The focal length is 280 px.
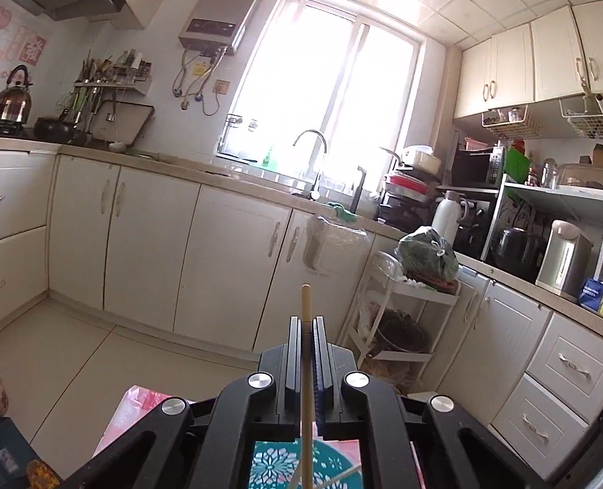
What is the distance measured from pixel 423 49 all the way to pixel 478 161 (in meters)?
1.004

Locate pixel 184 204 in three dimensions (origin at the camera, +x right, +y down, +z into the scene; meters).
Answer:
(-0.460, -0.161, 1.015)

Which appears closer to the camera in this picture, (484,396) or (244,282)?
(484,396)

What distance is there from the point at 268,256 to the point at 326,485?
0.952 meters

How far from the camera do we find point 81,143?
3.614ft

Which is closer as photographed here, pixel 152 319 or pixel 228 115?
pixel 152 319

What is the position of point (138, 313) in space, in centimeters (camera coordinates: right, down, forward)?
(-74.2, 30.5, 107.6)

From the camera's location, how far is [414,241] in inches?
38.57

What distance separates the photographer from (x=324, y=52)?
1.539m

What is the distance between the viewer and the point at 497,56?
1101 millimetres

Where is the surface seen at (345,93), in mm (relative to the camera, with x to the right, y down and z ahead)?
(287, -993, 1611)

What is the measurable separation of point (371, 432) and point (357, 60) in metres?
2.057

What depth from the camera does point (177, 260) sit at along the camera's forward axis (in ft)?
3.465

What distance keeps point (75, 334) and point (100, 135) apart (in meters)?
1.092

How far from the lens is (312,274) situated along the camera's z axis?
1147 millimetres

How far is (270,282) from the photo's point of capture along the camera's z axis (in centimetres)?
113.3

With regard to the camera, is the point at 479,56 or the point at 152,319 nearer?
the point at 152,319

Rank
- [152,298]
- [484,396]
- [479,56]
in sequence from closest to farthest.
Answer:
1. [484,396]
2. [152,298]
3. [479,56]

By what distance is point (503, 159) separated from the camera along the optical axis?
3.718 ft

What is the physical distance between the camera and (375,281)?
42.31 inches

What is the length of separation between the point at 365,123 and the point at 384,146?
0.649 ft

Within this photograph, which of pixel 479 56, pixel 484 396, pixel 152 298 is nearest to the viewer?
pixel 484 396

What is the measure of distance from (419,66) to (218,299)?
6.611ft
